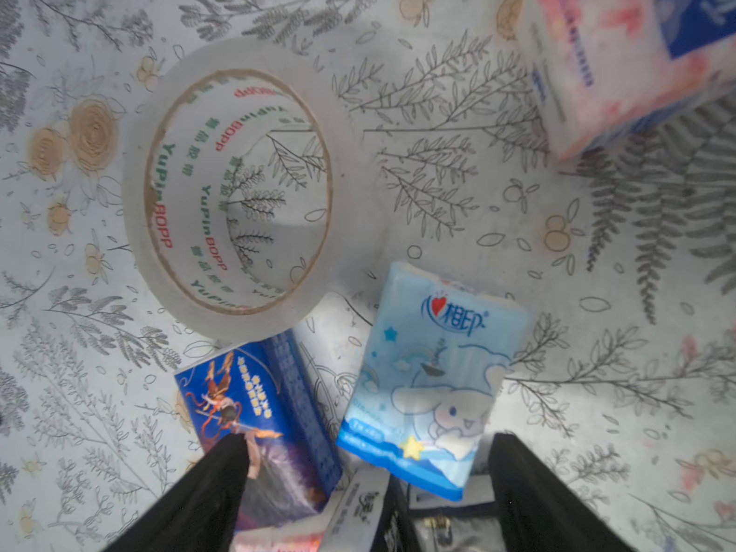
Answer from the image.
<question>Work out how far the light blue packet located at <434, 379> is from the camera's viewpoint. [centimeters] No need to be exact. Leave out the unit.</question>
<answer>11</answer>
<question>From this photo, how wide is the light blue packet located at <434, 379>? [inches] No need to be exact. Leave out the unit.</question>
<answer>2</answer>
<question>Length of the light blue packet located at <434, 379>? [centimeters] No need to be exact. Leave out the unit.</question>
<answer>7</answer>
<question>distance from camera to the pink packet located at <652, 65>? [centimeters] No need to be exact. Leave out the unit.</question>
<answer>9</answer>
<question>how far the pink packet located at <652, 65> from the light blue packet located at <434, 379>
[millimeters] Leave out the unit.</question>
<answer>109</answer>
